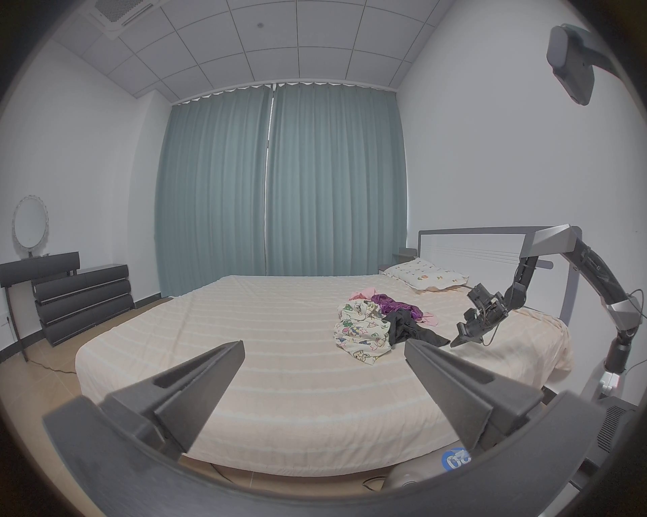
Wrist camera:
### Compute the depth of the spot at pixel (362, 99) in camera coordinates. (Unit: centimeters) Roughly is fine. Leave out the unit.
179

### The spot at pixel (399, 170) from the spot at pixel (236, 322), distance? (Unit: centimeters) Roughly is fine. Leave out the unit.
228

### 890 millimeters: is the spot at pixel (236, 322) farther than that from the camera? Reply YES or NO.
NO

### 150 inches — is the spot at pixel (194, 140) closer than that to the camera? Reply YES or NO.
YES

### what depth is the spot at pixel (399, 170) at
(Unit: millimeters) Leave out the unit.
1929

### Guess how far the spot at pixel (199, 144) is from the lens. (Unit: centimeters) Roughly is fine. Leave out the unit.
173

